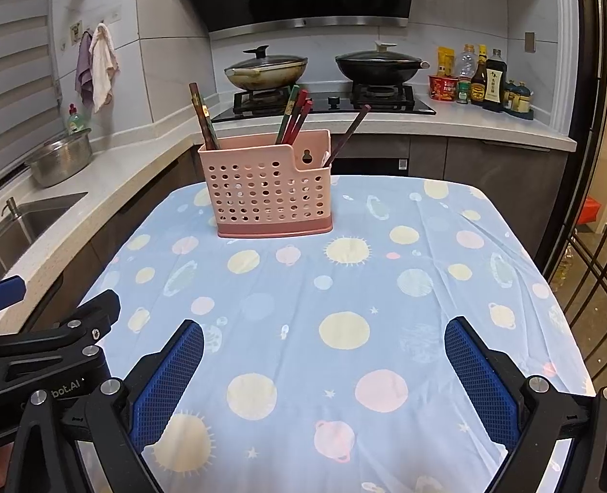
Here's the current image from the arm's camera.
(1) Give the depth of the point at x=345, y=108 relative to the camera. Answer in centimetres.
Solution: 91.1 cm
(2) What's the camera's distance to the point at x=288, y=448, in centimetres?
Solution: 21.3 cm
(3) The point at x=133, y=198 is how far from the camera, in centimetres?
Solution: 61.7 cm
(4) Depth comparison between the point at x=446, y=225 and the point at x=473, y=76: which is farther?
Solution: the point at x=473, y=76
